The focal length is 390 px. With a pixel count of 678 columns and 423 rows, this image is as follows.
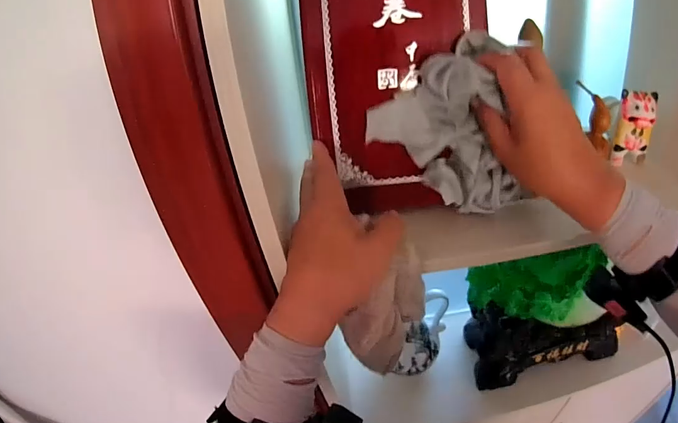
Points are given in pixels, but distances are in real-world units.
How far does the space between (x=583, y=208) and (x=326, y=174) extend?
20.9cm

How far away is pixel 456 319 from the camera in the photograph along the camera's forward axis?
0.704m

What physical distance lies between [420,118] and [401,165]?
50 mm

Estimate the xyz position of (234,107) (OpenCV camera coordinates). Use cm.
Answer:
(-6.8, -6.4, 23.6)

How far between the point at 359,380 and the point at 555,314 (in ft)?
1.125

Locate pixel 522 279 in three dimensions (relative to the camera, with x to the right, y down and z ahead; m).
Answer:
(0.250, 0.100, 0.489)

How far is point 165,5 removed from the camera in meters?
0.184

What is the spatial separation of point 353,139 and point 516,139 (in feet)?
0.487

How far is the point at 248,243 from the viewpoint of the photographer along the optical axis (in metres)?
0.298

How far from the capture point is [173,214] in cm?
27.5

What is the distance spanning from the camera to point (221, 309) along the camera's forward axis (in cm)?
34.4

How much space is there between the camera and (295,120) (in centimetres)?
39.0

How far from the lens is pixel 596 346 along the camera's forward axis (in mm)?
565

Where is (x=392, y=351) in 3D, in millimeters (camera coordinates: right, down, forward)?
(45, 128, 335)

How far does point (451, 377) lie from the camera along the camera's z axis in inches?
24.18

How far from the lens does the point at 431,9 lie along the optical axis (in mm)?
299
